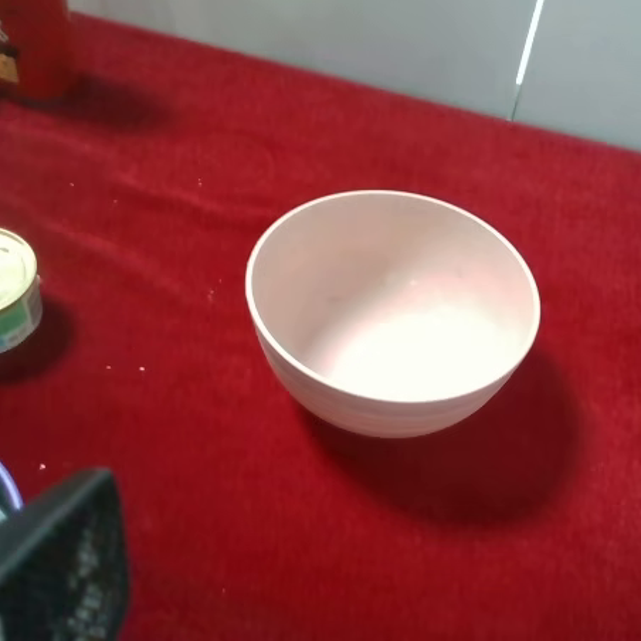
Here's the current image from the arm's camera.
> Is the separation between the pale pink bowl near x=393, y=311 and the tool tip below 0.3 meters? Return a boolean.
false
